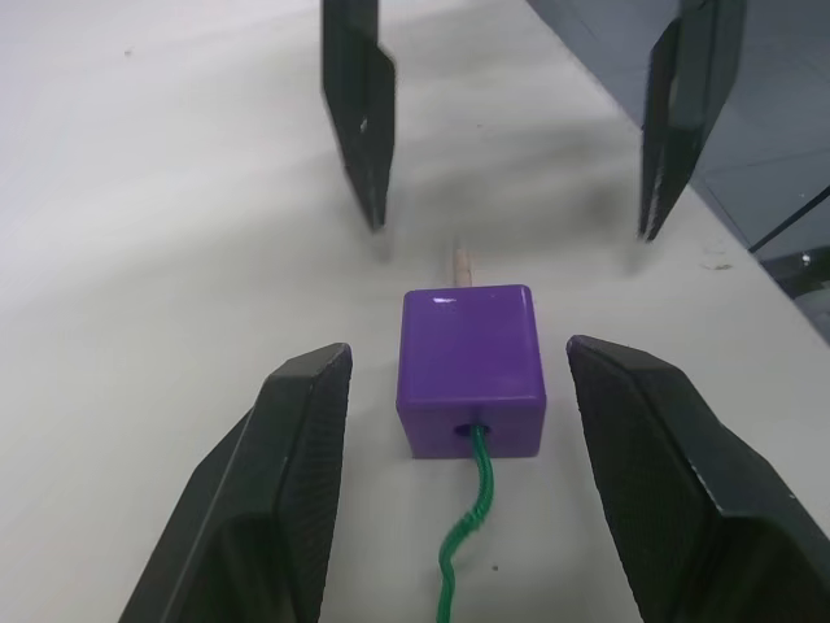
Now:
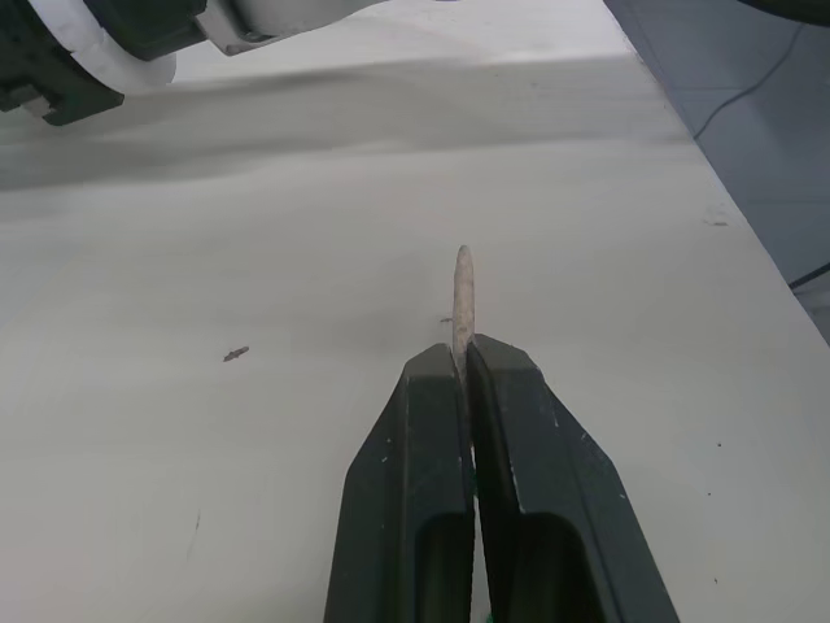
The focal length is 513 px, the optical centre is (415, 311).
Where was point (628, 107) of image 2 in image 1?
[591, 137]
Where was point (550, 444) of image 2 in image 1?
on the gripper
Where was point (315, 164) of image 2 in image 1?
[242, 267]
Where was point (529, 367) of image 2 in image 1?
on the gripper
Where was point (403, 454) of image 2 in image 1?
on the gripper
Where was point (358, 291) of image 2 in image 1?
hidden
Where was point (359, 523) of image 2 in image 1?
on the gripper
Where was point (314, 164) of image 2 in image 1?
[240, 268]
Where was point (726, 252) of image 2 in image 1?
[742, 304]
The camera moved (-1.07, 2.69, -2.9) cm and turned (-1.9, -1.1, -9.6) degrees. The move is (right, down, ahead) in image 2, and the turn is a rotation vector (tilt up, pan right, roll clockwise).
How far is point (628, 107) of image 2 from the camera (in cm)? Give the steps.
Same point in image 1: (591, 137)
Lens distortion: small
Without the rotation = (591, 137) rotated by (1.9, 1.1, 9.6) degrees = (633, 150)
Disparity in y = 150 − 107 = 43 px
Pixels from centre = 150 − 311 = -161 px
Depth = (focal length × move down − pixels from centre × move ahead) / disparity = (513 × 2.69 − (-161) × (-2.9)) / 43 = (1379.97 − 466.9) / 43 = 913.07 / 43 = 21.2 cm
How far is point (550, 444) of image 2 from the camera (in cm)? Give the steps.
Same point in image 1: it moves with the camera, so can't triangulate
Estimated depth ≈ 6.6 cm
